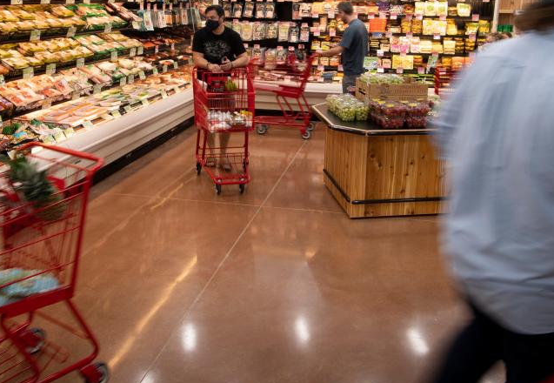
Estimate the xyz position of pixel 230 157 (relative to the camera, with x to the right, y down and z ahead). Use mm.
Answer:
(-569, -410, 7353)

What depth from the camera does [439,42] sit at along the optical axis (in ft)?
33.4

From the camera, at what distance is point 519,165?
170 centimetres

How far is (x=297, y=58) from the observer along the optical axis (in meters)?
10.1

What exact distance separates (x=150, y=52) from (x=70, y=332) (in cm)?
578

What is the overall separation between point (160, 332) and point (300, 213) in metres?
2.32

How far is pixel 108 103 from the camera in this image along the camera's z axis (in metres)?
6.82

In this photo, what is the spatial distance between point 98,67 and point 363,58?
3259mm

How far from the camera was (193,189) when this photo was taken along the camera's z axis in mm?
6234

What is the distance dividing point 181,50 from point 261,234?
5272mm

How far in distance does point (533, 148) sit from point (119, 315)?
109 inches

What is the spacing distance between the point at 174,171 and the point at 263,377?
13.3 feet

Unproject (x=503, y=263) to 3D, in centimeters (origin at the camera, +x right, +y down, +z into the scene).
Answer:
(65, 21, 181)

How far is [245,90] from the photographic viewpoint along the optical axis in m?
6.23

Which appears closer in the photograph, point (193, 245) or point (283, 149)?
point (193, 245)

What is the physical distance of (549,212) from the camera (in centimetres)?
169

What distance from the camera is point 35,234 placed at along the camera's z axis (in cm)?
288

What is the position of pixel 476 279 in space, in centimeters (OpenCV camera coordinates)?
(60, 27, 188)

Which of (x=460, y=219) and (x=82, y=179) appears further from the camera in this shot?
(x=82, y=179)

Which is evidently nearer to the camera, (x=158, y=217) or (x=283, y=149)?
(x=158, y=217)

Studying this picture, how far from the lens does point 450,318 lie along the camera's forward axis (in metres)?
3.80

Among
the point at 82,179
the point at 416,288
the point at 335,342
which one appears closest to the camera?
the point at 82,179

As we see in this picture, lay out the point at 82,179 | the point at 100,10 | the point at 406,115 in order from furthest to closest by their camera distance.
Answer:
the point at 100,10, the point at 406,115, the point at 82,179
